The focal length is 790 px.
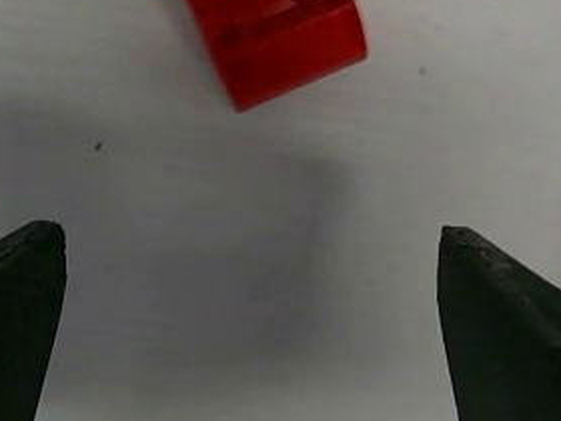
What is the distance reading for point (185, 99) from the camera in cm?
18.3

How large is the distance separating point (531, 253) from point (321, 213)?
6.0 centimetres

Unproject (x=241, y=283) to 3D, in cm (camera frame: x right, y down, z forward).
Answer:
(-1.0, 1.8, 20.4)

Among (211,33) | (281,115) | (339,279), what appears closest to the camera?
(211,33)

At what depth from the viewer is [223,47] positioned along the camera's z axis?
0.159 metres

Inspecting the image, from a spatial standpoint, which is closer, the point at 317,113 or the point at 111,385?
the point at 317,113

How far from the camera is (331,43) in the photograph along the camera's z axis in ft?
0.536

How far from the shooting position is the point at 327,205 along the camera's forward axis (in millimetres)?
198

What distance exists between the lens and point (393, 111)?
0.191 meters

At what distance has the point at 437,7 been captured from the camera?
182mm

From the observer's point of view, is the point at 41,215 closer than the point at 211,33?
No

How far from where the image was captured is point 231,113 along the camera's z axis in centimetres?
18.5

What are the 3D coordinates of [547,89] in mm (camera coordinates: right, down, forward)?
(67, -30, 194)

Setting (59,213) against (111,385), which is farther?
(111,385)

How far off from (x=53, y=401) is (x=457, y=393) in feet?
0.390

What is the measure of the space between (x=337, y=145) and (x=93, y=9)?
2.59 inches

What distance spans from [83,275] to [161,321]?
0.024m

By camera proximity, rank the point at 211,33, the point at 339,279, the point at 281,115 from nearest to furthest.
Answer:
the point at 211,33, the point at 281,115, the point at 339,279

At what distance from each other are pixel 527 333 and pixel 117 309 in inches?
5.02

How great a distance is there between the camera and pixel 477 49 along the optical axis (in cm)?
18.8

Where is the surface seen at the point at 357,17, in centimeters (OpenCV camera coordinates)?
(1.6, -4.0, 16.0)

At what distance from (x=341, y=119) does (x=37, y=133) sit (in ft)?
0.236

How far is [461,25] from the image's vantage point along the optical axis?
185 millimetres
